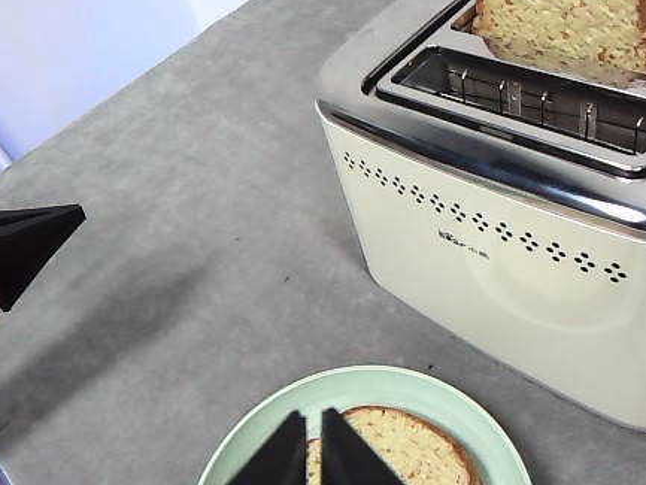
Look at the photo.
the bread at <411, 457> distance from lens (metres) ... 0.390
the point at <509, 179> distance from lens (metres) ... 0.298
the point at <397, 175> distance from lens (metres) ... 0.357
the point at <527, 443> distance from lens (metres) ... 0.399
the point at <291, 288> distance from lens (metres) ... 0.534
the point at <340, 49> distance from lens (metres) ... 0.401
